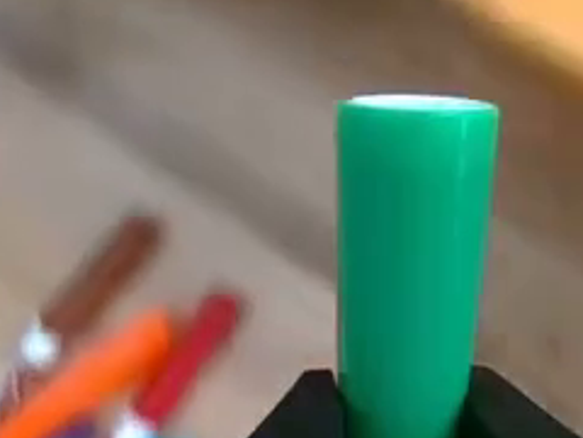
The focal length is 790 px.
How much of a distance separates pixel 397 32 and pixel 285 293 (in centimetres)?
8.3

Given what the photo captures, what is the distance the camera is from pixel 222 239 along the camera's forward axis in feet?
0.798

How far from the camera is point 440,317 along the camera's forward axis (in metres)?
0.085

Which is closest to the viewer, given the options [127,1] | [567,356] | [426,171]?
[426,171]

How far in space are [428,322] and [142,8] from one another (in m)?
0.195

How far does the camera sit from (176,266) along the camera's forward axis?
0.806ft

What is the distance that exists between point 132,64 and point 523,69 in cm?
11.9

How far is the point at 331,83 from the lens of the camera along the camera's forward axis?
23.8 cm

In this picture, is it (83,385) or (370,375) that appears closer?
(370,375)

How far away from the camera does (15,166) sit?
0.857ft

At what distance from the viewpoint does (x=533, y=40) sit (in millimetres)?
163

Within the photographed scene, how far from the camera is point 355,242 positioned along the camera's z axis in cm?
8.6

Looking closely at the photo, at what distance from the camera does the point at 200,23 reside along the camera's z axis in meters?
0.248

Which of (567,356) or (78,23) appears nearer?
(567,356)

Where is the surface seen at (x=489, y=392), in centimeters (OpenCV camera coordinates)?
(2.4, 2.1, 9.4)

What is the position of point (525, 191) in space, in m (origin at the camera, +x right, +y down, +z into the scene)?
(0.066, -0.008, 0.223)

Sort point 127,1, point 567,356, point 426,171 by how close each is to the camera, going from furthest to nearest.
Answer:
point 127,1 → point 567,356 → point 426,171

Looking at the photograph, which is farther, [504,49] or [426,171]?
[504,49]

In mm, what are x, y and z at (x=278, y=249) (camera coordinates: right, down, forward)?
(-4, 9, 239)

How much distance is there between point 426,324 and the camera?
8.5 cm

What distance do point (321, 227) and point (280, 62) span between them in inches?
2.02

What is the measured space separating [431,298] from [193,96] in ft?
0.577

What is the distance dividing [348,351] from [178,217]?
163mm
